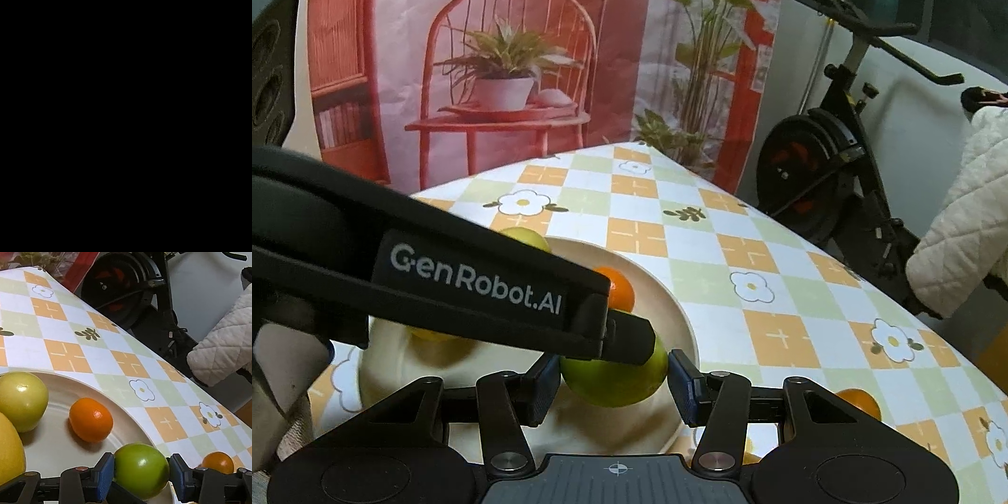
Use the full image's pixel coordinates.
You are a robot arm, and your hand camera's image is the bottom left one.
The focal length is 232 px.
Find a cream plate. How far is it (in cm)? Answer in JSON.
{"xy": [54, 452], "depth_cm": 18.0}
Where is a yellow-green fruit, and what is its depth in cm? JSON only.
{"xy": [20, 400], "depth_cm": 14.7}
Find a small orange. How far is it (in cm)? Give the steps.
Location: (91, 420)
Endpoints: (73, 404), (107, 437)
Apparent size = √((107 − 73)² + (437 − 404)²) = 47 px
Real size ≈ 4.1 cm
Depth = focal length × real size ÷ apparent size = 232 × 4.1 ÷ 47 = 20.2 cm
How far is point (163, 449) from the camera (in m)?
0.277
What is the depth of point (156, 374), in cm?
38.7
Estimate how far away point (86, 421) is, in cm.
19.2
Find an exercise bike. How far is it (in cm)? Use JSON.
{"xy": [147, 272], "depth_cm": 100.0}
